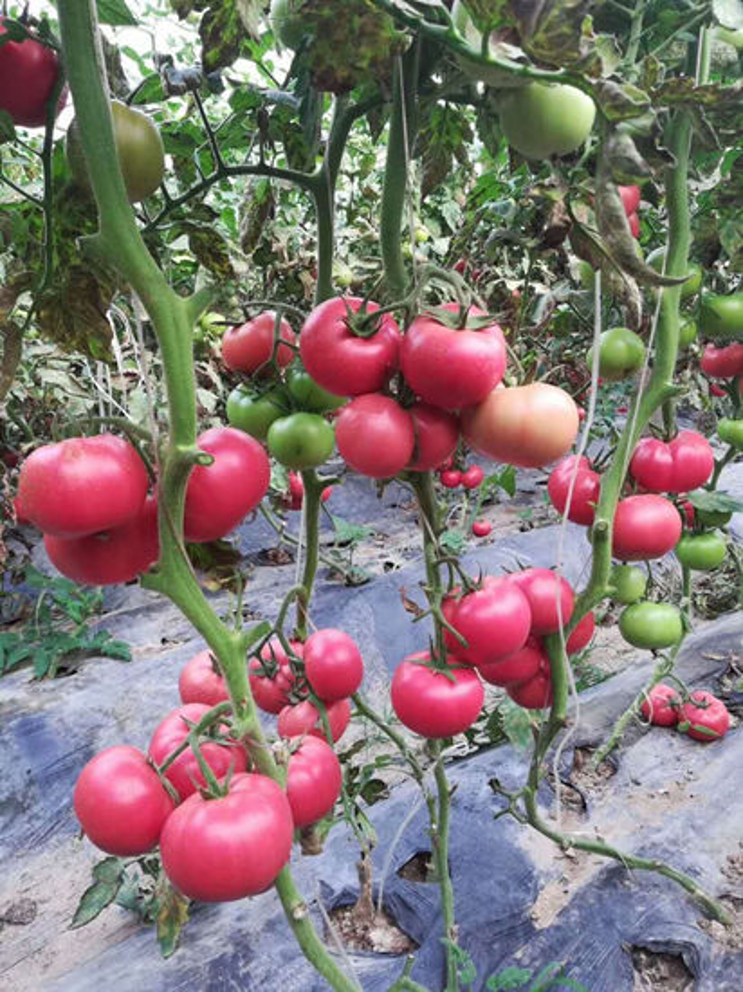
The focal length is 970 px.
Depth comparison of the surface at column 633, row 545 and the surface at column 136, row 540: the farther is the surface at column 633, row 545.
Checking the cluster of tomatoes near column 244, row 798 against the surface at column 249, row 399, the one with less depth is the cluster of tomatoes near column 244, row 798.
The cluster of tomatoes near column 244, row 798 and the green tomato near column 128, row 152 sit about 443 mm from each other.
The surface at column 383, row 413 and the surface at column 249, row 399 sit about 212 mm from each other.
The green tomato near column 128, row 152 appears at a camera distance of 672 mm.
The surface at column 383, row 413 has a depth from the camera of 736 mm.
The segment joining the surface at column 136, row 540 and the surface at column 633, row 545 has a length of 521 mm.
